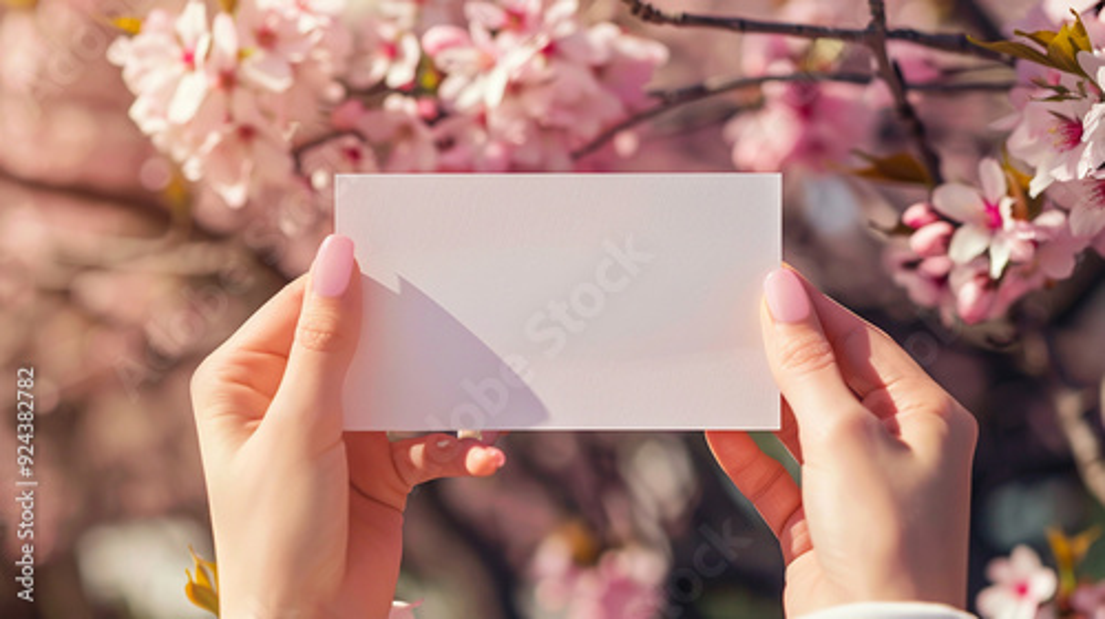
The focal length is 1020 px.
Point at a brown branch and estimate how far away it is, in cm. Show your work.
Position in the image: (754, 82)
Edges: (573, 153), (1011, 82)
Apparent size = √((1011 - 573)² + (153 - 82)²) = 444 px
Real size ≈ 19.0 cm
Distance from the camera = focal length × real size / apparent size = 1020 × 19.0 / 444 = 43.6 cm
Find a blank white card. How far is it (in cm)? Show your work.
Position in the image: (562, 299)
Edges: (367, 299), (756, 299)
Apparent size = 756 - 367 = 389 px
Real size ≈ 12.3 cm
Distance from the camera = focal length × real size / apparent size = 1020 × 12.3 / 389 = 32.3 cm
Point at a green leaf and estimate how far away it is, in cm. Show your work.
Position in the image: (893, 169)
Edges: (851, 171), (931, 177)
Apparent size = √((931 - 851)² + (177 - 171)²) = 80 px
Real size ≈ 3.3 cm
Distance from the camera = focal length × real size / apparent size = 1020 × 3.3 / 80 = 42.1 cm
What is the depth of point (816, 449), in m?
0.304
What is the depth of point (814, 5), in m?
0.452
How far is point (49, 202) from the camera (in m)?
0.525
